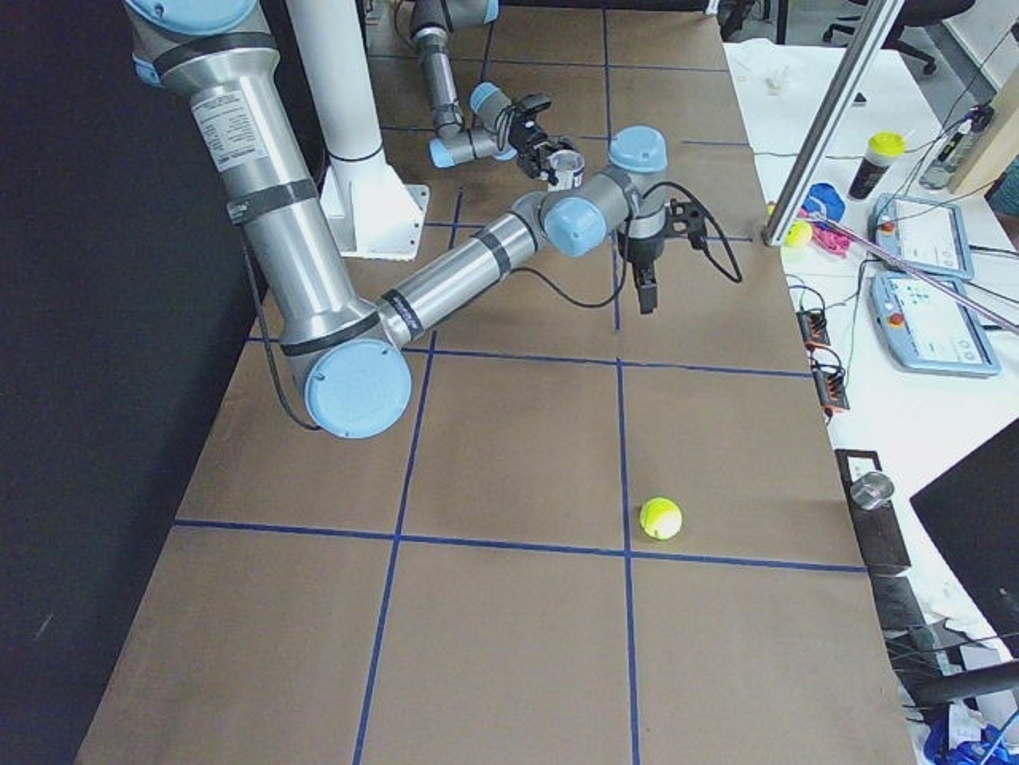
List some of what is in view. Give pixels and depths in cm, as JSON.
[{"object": "orange black circuit board", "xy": [833, 394], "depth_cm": 127.6}, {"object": "reacher grabber stick", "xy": [1013, 325], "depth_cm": 137.9}, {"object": "blue cloth", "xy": [820, 198], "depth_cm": 167.3}, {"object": "small metal cup", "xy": [871, 490], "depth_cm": 108.1}, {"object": "aluminium frame post", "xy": [873, 31], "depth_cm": 102.5}]
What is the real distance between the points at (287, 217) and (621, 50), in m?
1.770
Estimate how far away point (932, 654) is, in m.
0.991
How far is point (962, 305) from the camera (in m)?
1.424
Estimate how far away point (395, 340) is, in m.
0.808
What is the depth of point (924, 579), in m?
1.078
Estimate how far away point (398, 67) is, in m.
1.918
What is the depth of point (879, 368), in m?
1.357
